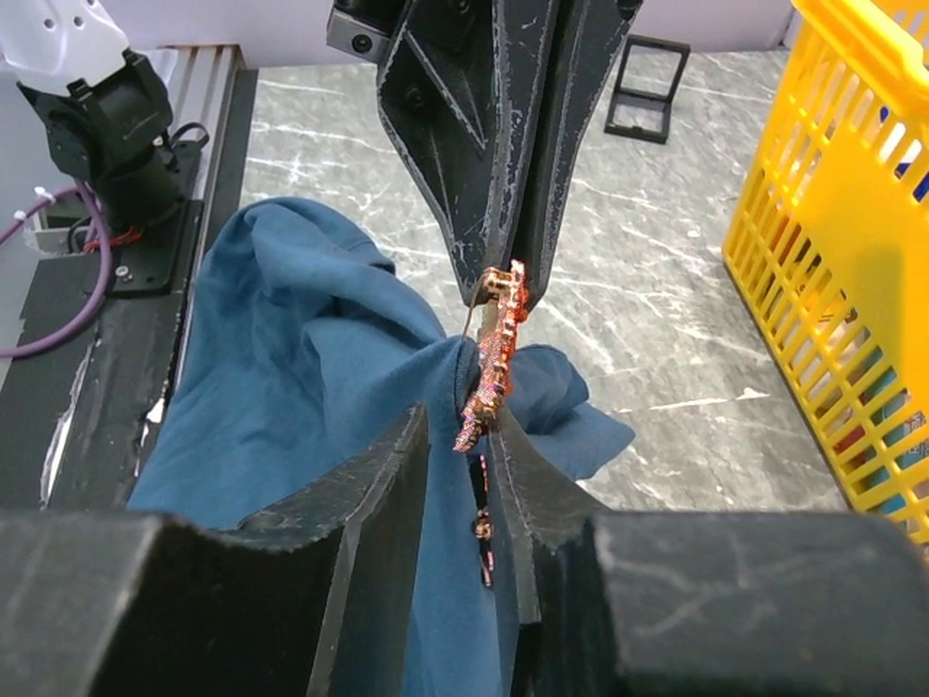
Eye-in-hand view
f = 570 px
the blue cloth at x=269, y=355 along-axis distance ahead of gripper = 18.0 centimetres
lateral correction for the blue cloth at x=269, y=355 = left
